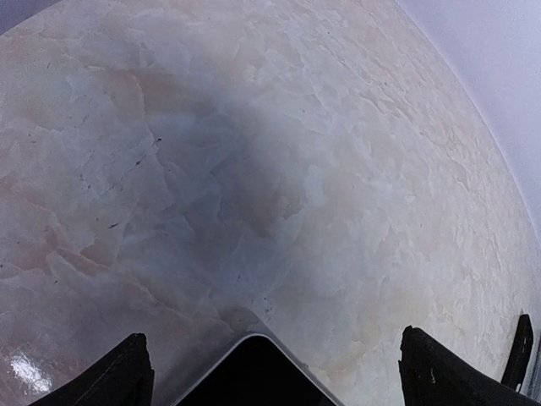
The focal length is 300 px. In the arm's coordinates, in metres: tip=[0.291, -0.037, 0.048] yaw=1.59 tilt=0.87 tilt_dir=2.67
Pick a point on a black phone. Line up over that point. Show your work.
Black phone: at (256, 374)
Spot straight below the gripper: (229, 334)
Offset right in the picture ≈ 0.008 m
Offset up in the picture ≈ -0.018 m
Picture right, in the arm's axes = (cos(yaw), sin(yaw)) = (cos(1.59), sin(1.59)) = (-0.019, 1.000)
Picture up, in the arm's axes = (-sin(yaw), cos(yaw)) = (-1.000, -0.019)
Move = offset right · picture right + offset up · picture up = 0.008 · (-0.019, 1.000) + (-0.018) · (-1.000, -0.019) = (0.018, 0.008) m
Target = tip + move = (0.291, -0.037) + (0.018, 0.008) = (0.309, -0.029) m
Distance to move = √(0.018² + 0.008²) = 0.01970 m
Already lined up (within 0.02 m)? 0.01970 < 0.02, so yes
